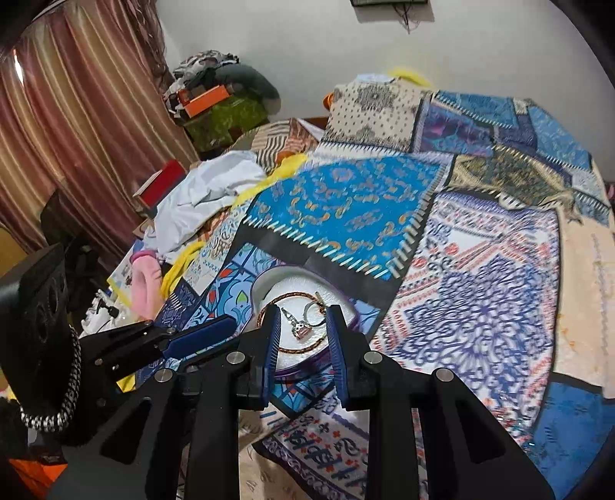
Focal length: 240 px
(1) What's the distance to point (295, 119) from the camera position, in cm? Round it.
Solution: 88 cm.
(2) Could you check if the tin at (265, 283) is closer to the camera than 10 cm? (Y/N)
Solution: N.
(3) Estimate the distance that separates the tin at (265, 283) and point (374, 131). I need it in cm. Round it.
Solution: 43 cm.
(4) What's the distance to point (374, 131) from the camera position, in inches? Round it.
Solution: 18 in.
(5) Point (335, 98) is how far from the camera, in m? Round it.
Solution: 0.51 m.
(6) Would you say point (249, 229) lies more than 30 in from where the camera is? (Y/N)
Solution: N.
